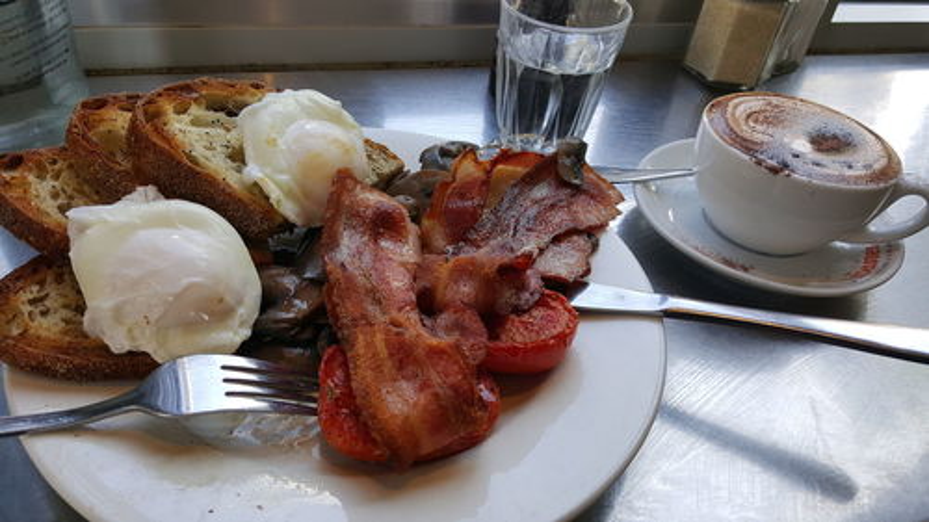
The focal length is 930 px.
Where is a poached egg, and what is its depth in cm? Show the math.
Location: (162, 275)
Endpoints: (69, 229), (253, 322)
Size in the image = sqrt((253 - 69)**2 + (322 - 229)**2) = 206 px
Physical size ~ 7.5 cm
Distance from the camera = focal length * physical size / size in the image = 930 * 7.5 / 206 = 33.9 cm
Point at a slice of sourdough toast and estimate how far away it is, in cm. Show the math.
Location: (214, 151)
Endpoints: (130, 123), (385, 184)
Size in the image = sqrt((385 - 130)**2 + (184 - 123)**2) = 262 px
Physical size ~ 11.0 cm
Distance from the camera = focal length * physical size / size in the image = 930 * 11.0 / 262 = 39.0 cm
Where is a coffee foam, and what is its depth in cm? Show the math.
Location: (803, 140)
Endpoints: (706, 108), (898, 169)
Size in the image = sqrt((898 - 706)**2 + (169 - 108)**2) = 201 px
Physical size ~ 9.7 cm
Distance from the camera = focal length * physical size / size in the image = 930 * 9.7 / 201 = 44.9 cm
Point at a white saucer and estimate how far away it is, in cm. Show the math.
Location: (749, 264)
Endpoints: (636, 194), (874, 287)
Size in the image = sqrt((874 - 636)**2 + (287 - 194)**2) = 256 px
Physical size ~ 12.6 cm
Distance from the camera = focal length * physical size / size in the image = 930 * 12.6 / 256 = 45.8 cm
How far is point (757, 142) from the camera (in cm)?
44.3
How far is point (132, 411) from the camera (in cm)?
31.3
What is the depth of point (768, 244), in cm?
45.1
